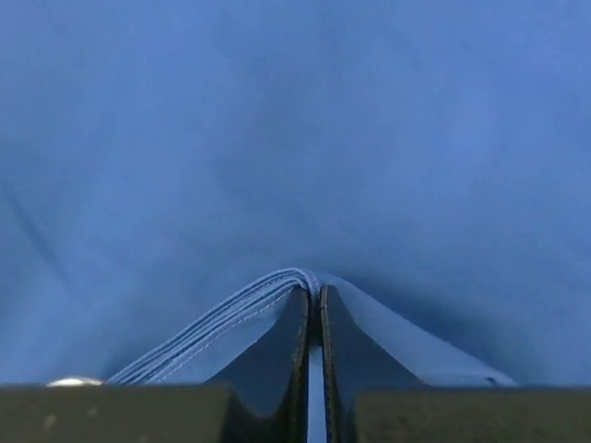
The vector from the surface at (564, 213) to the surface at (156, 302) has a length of 220 millimeters.
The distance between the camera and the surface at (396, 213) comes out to 262 millimeters.
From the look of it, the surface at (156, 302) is 270 millimeters from the camera.
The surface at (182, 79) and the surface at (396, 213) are 139 millimeters apart.
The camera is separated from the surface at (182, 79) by 281 millimeters.
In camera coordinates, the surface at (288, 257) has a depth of 266 millimeters.
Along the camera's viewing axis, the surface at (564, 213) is 253 millimeters out.
